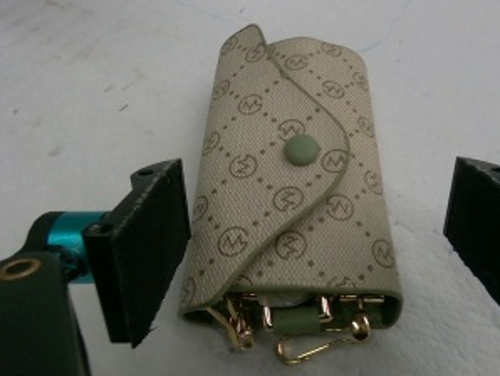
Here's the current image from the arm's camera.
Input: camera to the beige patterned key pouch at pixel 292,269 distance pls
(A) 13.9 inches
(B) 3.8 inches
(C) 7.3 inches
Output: B
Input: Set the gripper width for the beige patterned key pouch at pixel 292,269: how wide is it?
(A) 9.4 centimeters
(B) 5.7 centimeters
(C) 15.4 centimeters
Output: B
